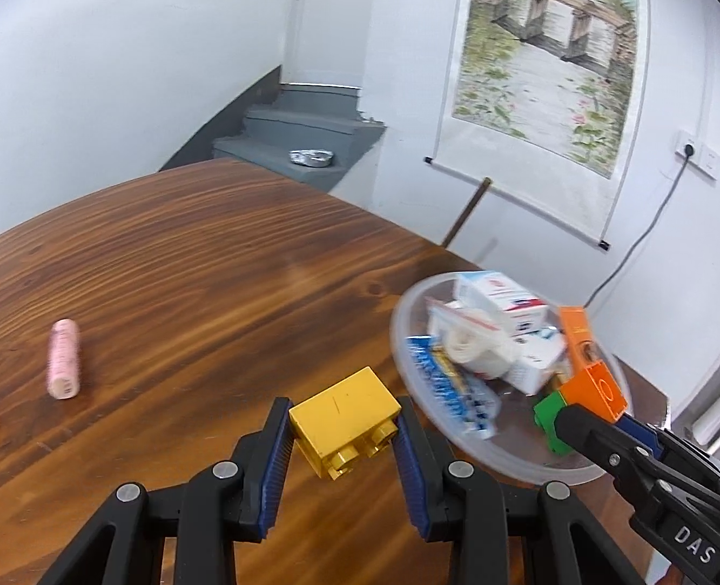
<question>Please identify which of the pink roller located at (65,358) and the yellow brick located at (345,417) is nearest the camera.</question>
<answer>The yellow brick</answer>
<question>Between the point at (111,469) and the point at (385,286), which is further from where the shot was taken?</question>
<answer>The point at (385,286)</answer>
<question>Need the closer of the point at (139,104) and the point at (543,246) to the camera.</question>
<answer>The point at (543,246)</answer>
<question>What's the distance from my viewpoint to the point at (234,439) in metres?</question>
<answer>About 0.180 m</answer>
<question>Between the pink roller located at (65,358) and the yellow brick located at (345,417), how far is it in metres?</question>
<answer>About 0.226 m</answer>
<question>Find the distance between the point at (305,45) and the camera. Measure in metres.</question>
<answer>About 1.612 m</answer>
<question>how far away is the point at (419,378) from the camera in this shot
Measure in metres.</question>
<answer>About 0.199 m</answer>
